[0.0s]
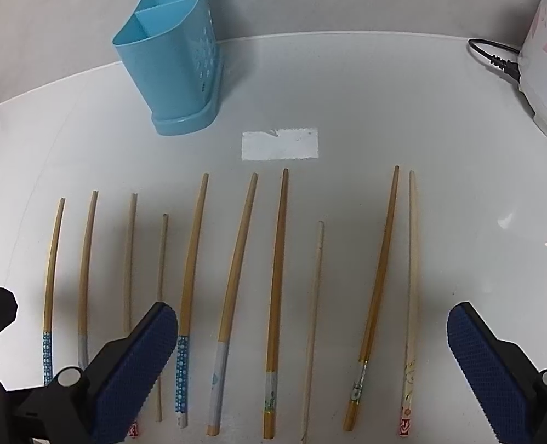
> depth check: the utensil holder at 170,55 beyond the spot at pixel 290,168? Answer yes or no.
no
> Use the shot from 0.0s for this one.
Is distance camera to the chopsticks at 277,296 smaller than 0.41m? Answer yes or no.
yes
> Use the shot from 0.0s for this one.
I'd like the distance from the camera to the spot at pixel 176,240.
0.312m
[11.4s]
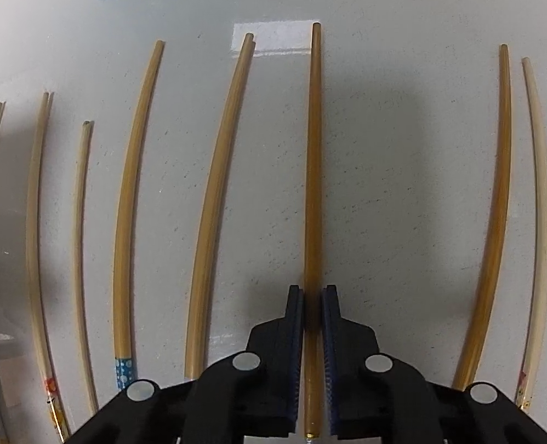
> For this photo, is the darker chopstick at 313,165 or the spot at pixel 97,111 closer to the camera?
the darker chopstick at 313,165
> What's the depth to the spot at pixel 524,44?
0.138m
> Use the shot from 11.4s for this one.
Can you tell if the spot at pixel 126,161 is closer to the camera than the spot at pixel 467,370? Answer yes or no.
no
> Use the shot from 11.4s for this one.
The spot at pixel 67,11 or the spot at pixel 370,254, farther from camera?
the spot at pixel 67,11
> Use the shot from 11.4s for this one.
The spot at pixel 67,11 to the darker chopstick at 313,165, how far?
0.231m
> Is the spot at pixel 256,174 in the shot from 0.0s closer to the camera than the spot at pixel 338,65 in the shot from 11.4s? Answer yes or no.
no
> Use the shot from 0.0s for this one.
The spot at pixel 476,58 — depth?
0.381m
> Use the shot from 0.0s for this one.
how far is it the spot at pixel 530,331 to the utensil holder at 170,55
0.412m
